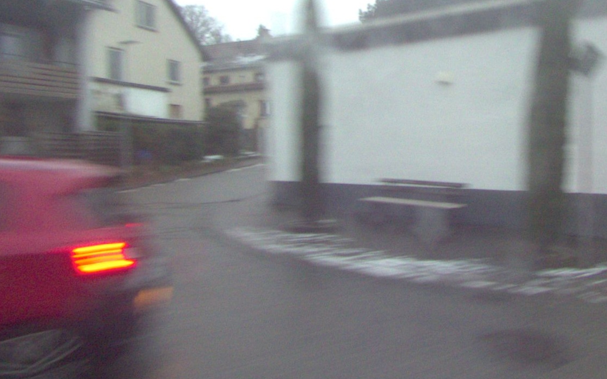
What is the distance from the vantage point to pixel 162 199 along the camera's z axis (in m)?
15.2

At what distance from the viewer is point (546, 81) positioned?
710 cm

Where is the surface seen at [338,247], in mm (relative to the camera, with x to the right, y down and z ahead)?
(545, 845, 8178)

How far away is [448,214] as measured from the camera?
10.00 m

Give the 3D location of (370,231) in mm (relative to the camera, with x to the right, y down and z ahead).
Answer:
(1199, 719, 9491)

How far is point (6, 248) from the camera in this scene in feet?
10.3

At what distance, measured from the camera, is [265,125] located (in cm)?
1392

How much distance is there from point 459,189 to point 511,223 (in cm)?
116

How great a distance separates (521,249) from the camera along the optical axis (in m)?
7.34

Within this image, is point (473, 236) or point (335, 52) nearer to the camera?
point (473, 236)

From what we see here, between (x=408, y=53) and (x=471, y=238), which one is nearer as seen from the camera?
(x=471, y=238)

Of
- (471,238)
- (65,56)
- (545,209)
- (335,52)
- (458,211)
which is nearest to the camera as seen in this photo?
(545,209)

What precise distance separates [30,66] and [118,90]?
5097 mm

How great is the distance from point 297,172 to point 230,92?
3980 cm

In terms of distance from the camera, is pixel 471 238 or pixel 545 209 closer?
pixel 545 209

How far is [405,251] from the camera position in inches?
311

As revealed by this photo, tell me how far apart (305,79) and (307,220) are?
8.36 ft

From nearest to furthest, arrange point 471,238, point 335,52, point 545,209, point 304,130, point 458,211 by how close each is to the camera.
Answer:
point 545,209 < point 471,238 < point 304,130 < point 458,211 < point 335,52

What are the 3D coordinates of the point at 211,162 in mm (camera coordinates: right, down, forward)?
(-4335, -1270, 26390)

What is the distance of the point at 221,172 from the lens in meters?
23.1

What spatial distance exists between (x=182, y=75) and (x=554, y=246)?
2931cm

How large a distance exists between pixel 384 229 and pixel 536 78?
12.7ft

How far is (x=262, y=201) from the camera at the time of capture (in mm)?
13709
